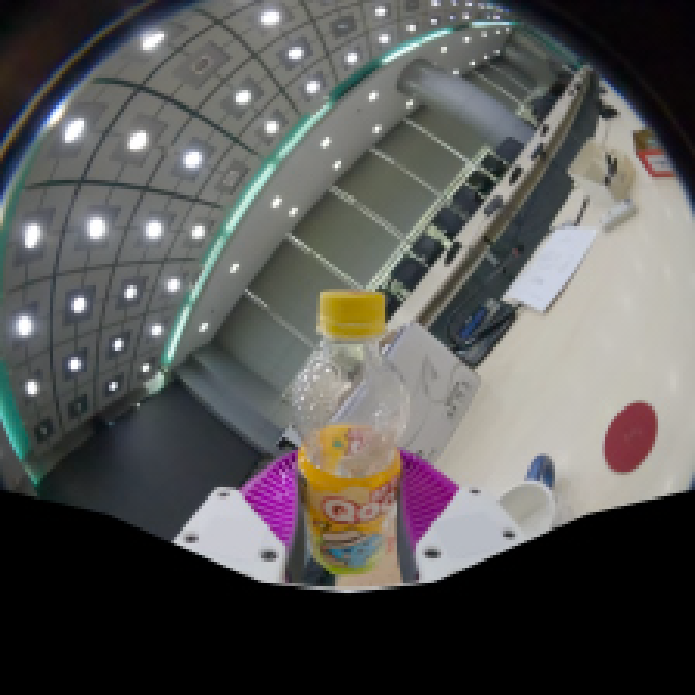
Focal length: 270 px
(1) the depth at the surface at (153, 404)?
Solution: 3.52 m
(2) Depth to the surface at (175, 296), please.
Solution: 3.01 m
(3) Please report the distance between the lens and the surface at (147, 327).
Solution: 2.75 m
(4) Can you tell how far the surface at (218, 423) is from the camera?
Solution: 4.29 m
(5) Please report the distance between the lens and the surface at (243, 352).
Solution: 5.39 m
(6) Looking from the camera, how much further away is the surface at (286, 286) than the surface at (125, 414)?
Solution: 2.22 m
